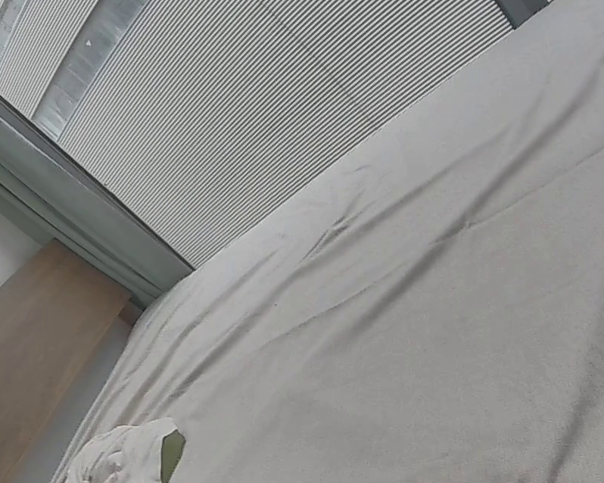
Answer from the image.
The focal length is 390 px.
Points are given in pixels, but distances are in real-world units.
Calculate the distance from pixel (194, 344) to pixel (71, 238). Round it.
33 in

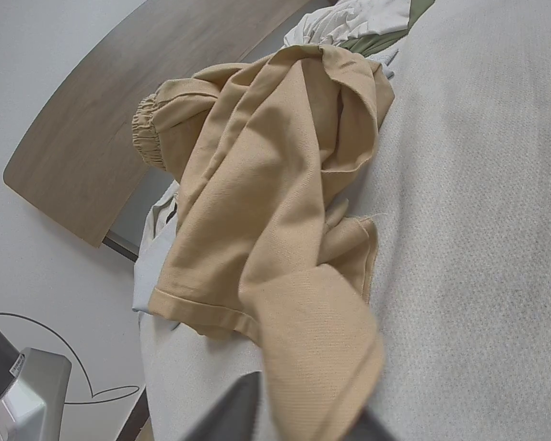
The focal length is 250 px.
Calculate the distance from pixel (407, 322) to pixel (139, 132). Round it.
9 in

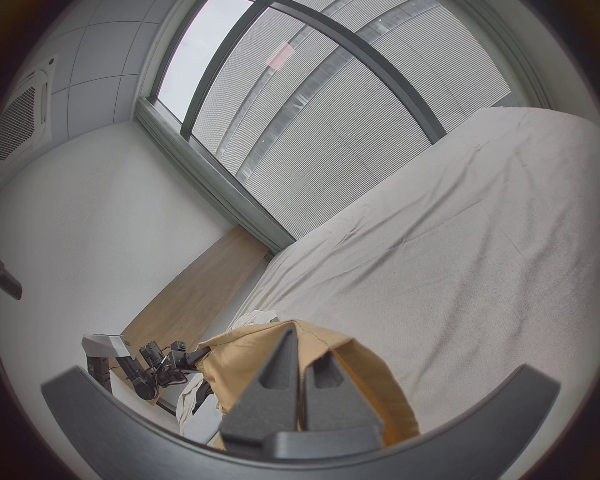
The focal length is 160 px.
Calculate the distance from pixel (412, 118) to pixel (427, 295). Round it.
44 in

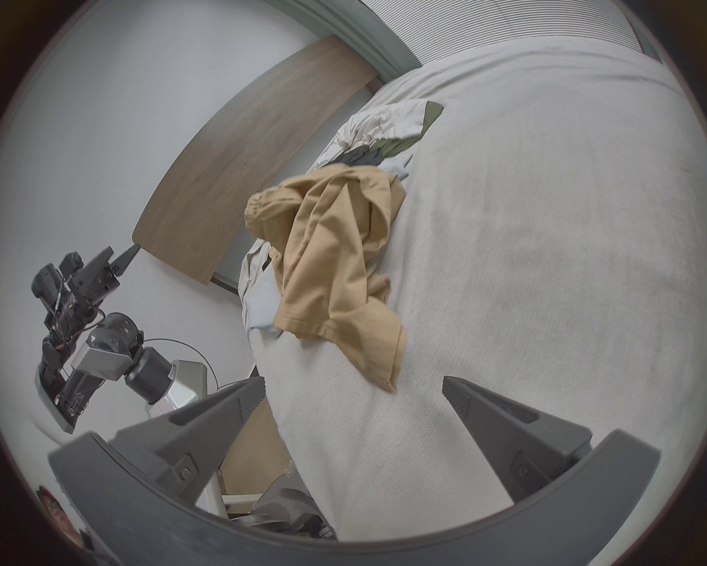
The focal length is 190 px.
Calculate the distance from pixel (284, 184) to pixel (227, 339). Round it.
37 in

